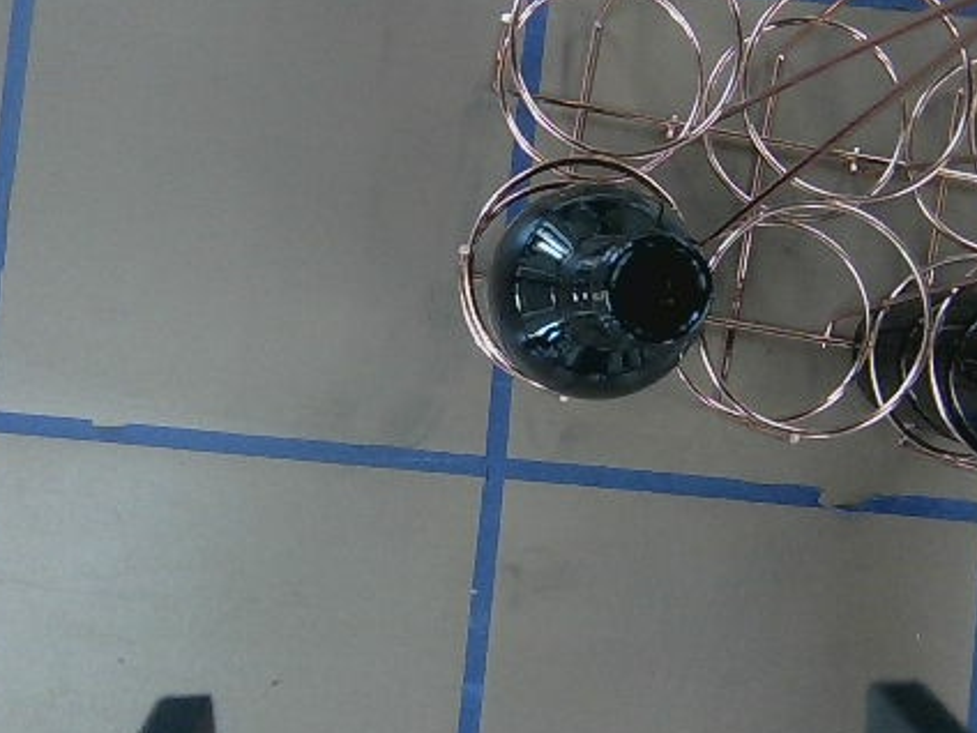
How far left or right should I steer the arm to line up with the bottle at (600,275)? Right: 0.023 metres.
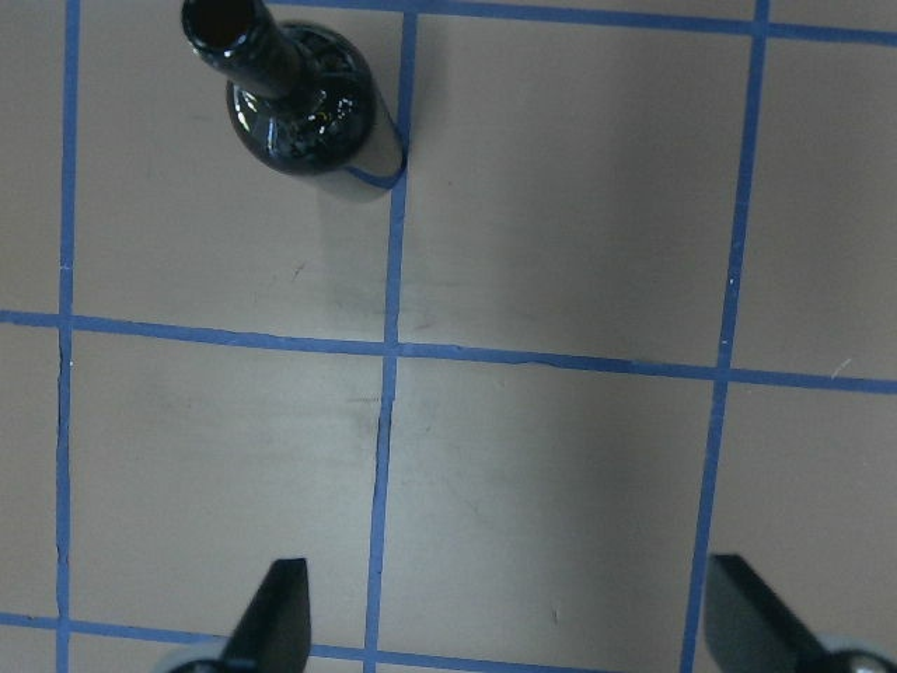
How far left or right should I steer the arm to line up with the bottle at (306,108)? Left: 0.075 metres.
